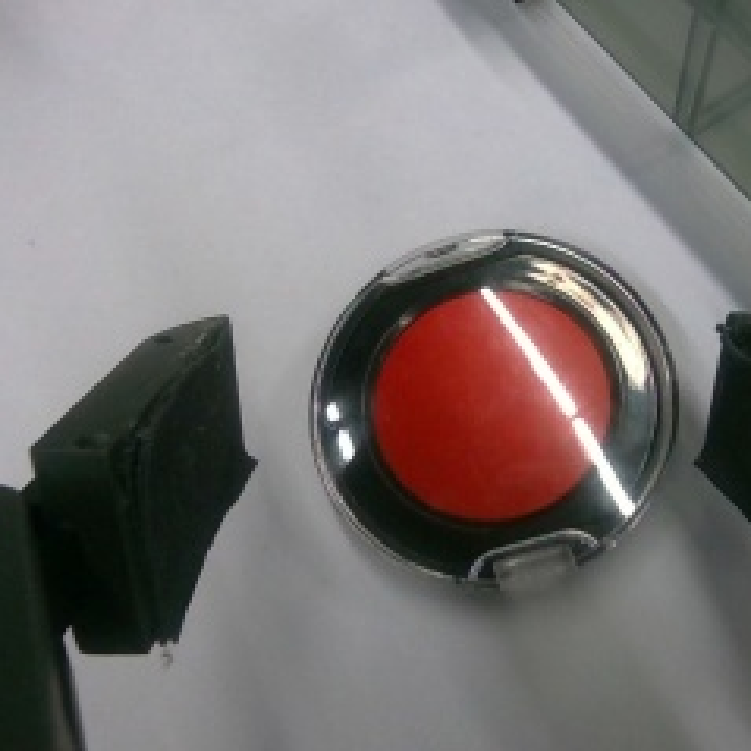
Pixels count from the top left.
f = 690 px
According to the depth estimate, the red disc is 11.5 centimetres from the camera.
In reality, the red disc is 3.9 centimetres wide.
